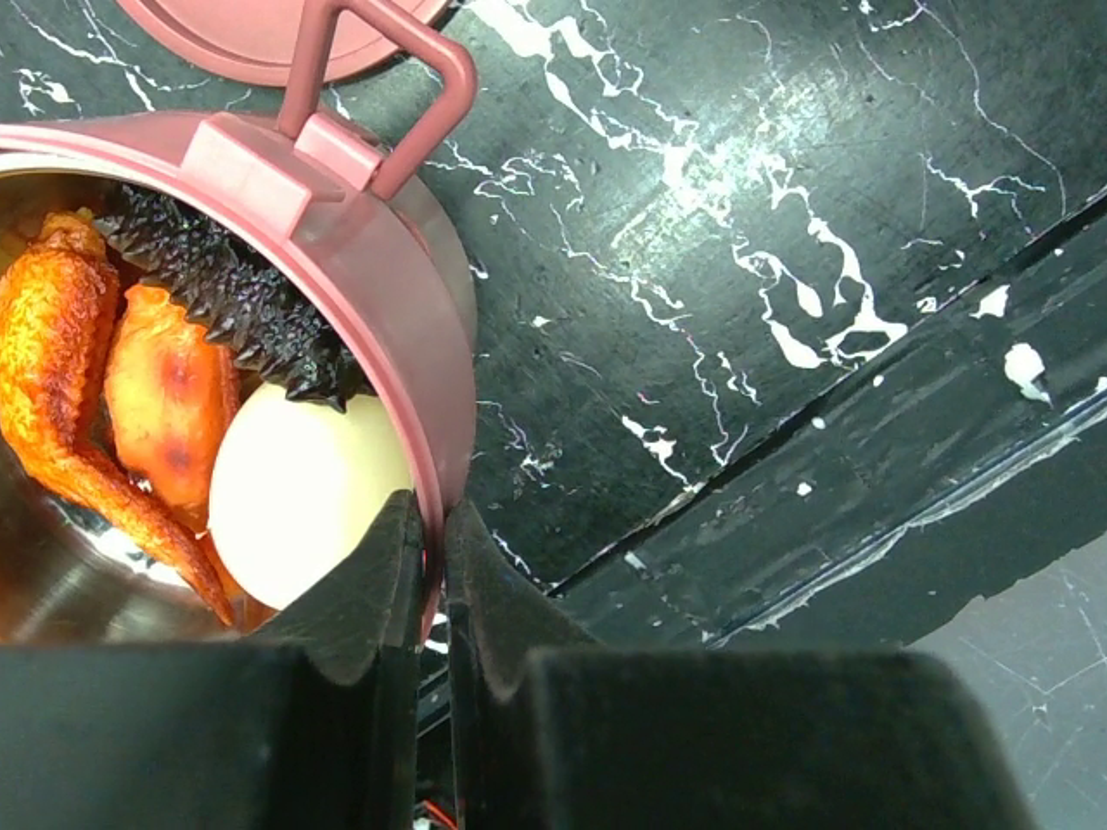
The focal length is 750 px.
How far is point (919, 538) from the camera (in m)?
0.313
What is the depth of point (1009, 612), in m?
0.323
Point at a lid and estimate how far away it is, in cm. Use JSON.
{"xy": [230, 35], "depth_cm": 25.4}
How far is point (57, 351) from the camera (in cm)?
17.3
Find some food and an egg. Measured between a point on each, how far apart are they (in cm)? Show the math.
Food: at (196, 260), depth ≈ 15.2 cm
Egg: at (313, 462), depth ≈ 15.9 cm
Difference across the image ≈ 4.7 cm
Depth difference = 15.9 - 15.2 = 0.7 cm
Total distance = sqrt(difference across the image^2 + depth difference^2) = sqrt(4.7^2 + 0.7^2) = 4.8 cm
